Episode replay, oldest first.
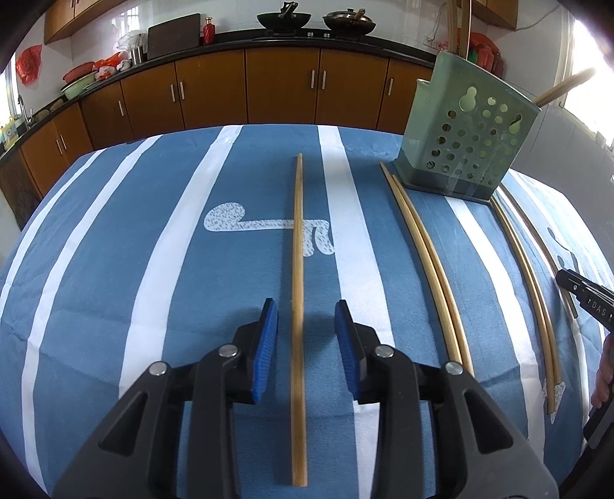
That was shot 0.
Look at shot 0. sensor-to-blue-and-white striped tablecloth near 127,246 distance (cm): 14.8
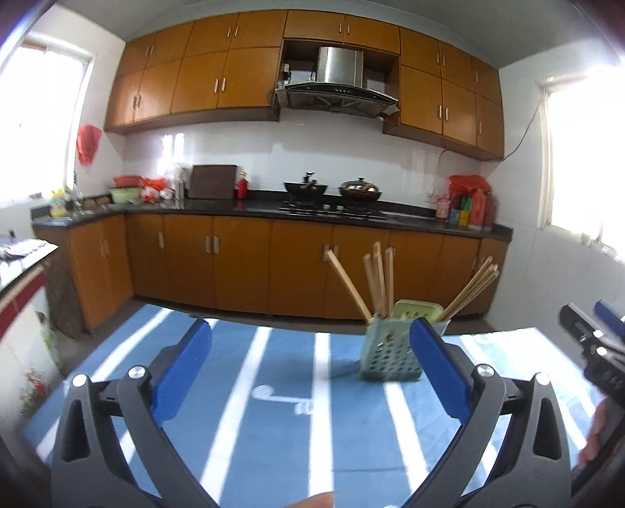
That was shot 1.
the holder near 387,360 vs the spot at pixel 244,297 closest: holder near 387,360
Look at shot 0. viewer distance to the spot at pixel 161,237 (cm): 15.6
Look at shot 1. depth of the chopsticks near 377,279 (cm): 30.3
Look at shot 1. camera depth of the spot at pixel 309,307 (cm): 160.6
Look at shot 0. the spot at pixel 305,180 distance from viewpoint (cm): 20.8
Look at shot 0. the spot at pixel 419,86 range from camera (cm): 16.2
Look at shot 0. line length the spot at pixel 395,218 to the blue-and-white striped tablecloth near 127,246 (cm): 22.0
